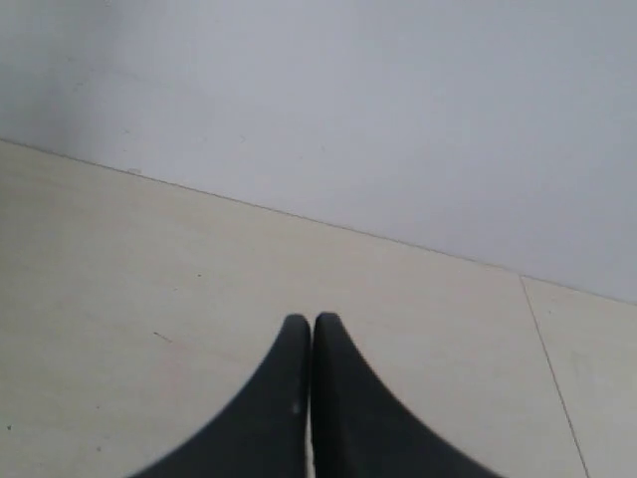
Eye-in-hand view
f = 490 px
1. I want to know how far the surface at (566, 370) is from the camera. I need it in millimeters.
approx. 648 mm
2. What's the depth of the tabletop at pixel (552, 369) in this frame? I need it in millimeters.
approx. 644 mm
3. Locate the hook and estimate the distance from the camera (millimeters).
This photo doesn't show any hook.
